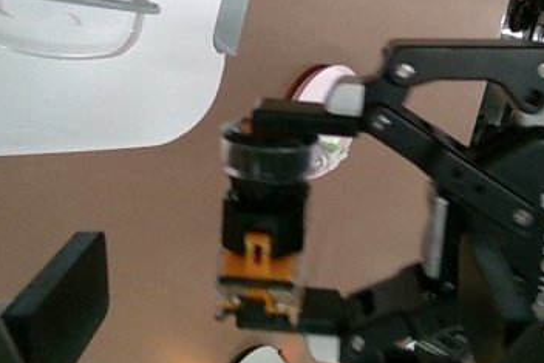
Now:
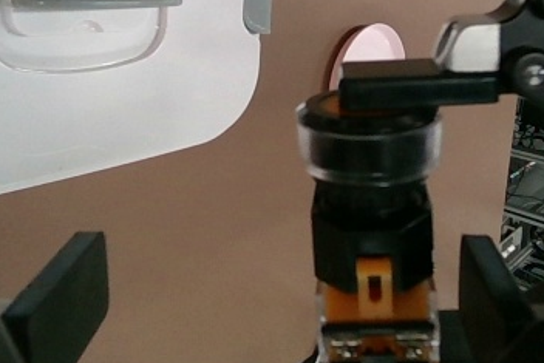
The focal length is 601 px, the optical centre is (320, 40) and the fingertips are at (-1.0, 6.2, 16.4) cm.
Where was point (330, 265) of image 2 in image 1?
[231, 236]
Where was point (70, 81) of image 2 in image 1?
[44, 65]
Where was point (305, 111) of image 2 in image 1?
[229, 129]
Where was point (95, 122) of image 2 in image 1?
[59, 107]
